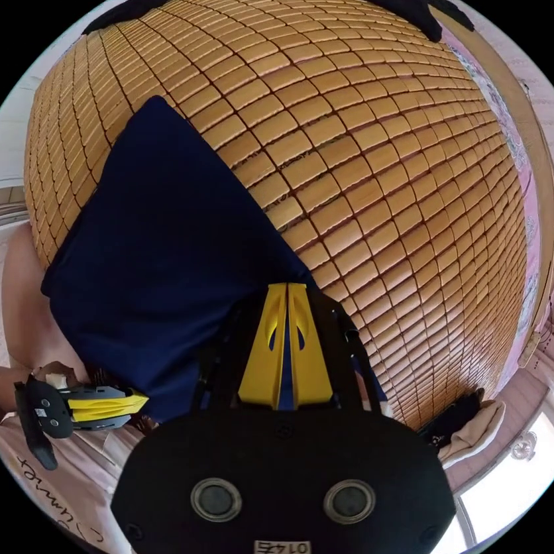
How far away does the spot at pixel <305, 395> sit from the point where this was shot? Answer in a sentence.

Along the camera's viewing axis, the spot at pixel <305, 395> is 5.7 centimeters out.

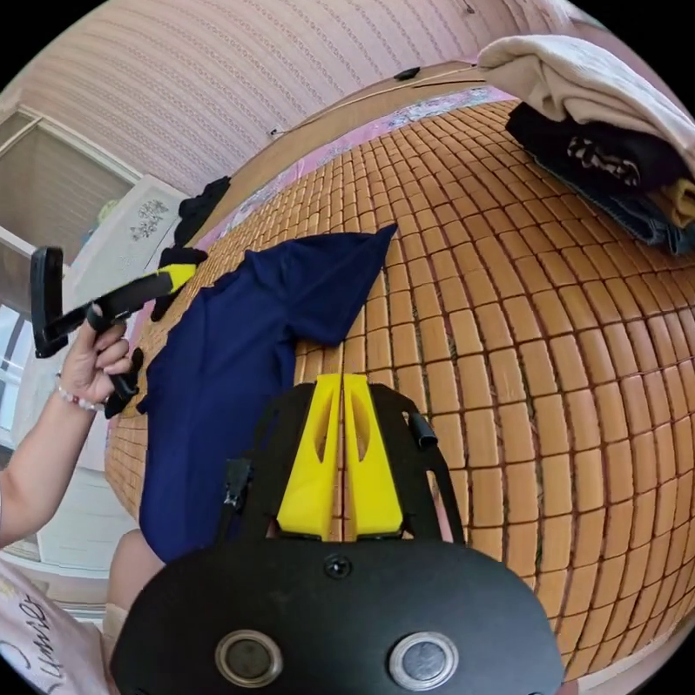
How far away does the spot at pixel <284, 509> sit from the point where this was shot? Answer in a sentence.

Along the camera's viewing axis, the spot at pixel <284, 509> is 5.5 centimeters out.

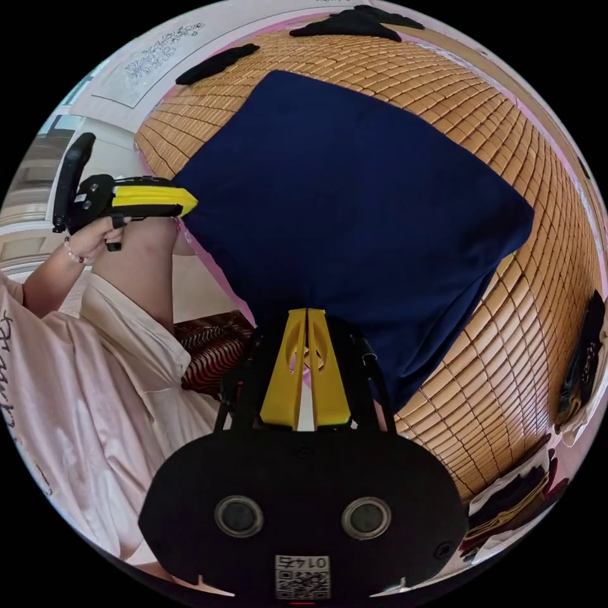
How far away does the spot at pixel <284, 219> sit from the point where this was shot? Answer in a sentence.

Along the camera's viewing axis, the spot at pixel <284, 219> is 17.4 centimeters out.

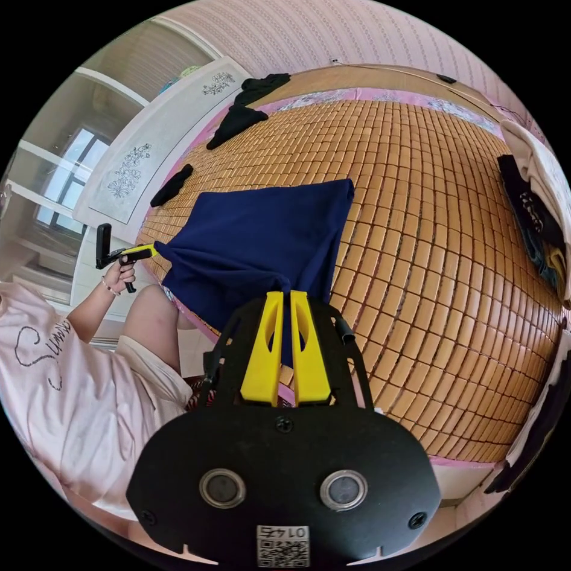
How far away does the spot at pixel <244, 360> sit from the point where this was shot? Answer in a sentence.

Along the camera's viewing axis, the spot at pixel <244, 360> is 6.9 centimeters out.

